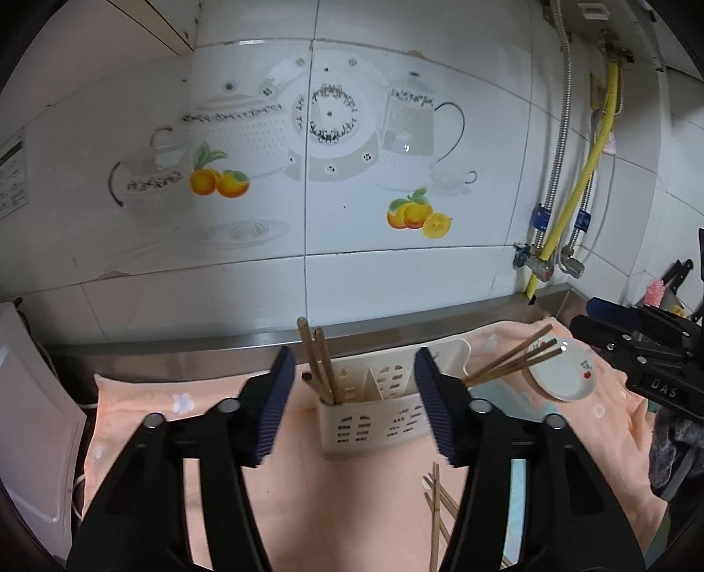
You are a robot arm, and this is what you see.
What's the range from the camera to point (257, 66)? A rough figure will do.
7 inches
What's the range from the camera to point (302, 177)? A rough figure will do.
11 inches
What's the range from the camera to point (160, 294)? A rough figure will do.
11 inches
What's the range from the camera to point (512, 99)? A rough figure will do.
11 inches
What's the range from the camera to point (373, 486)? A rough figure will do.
11 inches
